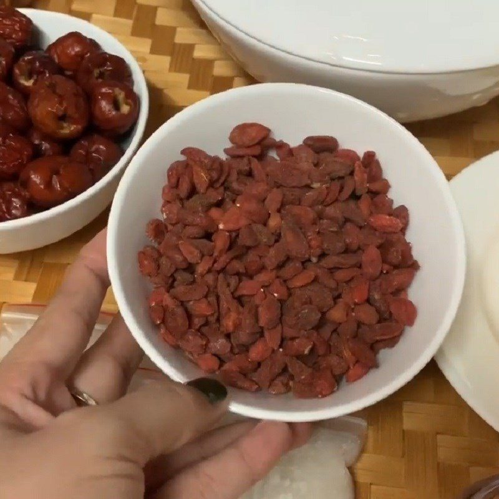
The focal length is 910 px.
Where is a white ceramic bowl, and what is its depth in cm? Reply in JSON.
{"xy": [292, 128], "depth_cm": 32.8}
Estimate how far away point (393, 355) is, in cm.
29.8
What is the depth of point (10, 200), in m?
0.335
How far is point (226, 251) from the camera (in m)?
0.305
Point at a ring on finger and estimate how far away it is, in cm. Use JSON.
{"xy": [82, 398], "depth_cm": 29.5}
